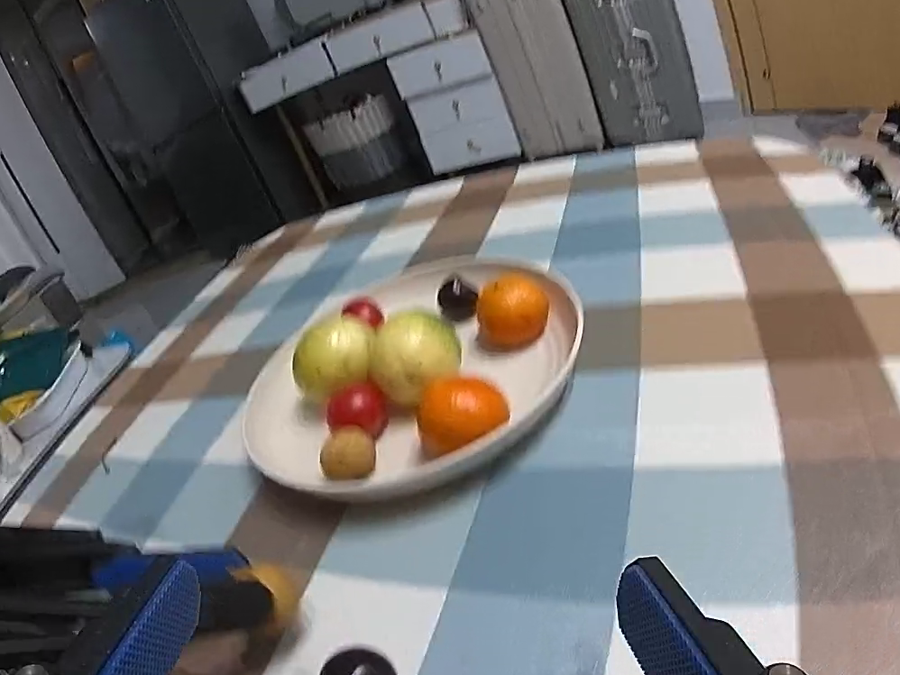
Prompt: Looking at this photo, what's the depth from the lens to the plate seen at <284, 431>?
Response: approx. 319 mm

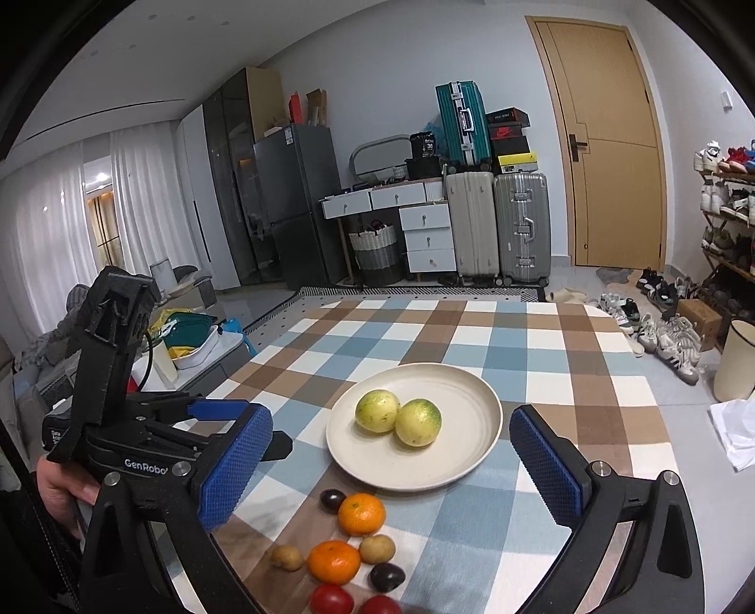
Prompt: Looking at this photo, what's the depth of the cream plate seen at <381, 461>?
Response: approx. 283 mm

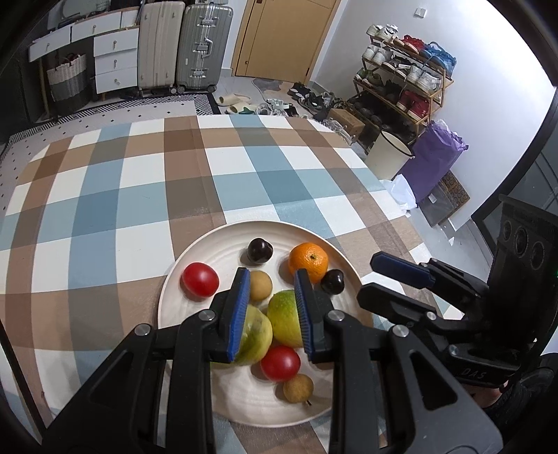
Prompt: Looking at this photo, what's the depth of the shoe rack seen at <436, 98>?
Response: approx. 916 mm

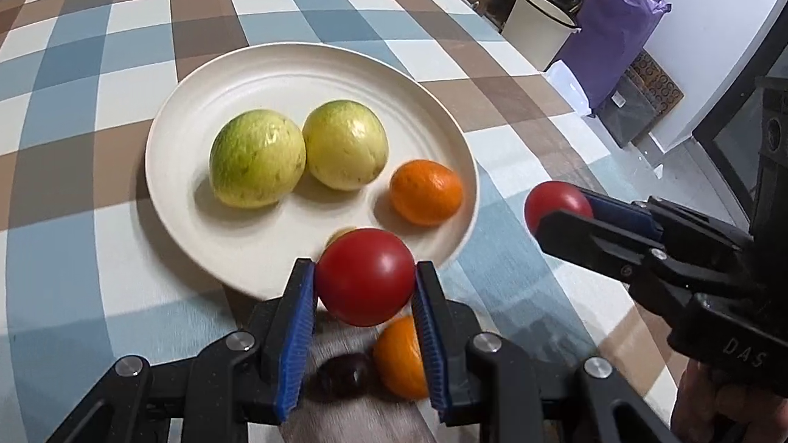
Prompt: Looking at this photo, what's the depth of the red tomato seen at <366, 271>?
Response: approx. 104 mm

